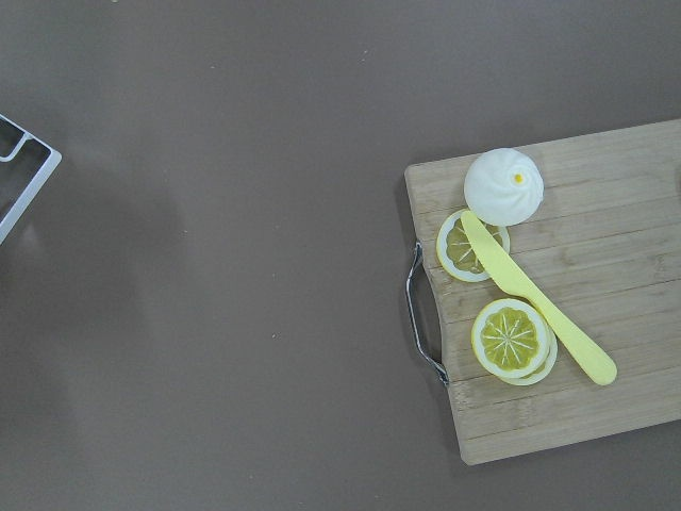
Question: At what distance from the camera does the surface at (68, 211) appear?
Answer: 38.9 cm.

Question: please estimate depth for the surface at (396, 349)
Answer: 39.1 cm.

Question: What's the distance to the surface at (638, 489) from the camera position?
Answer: 39.2 cm.

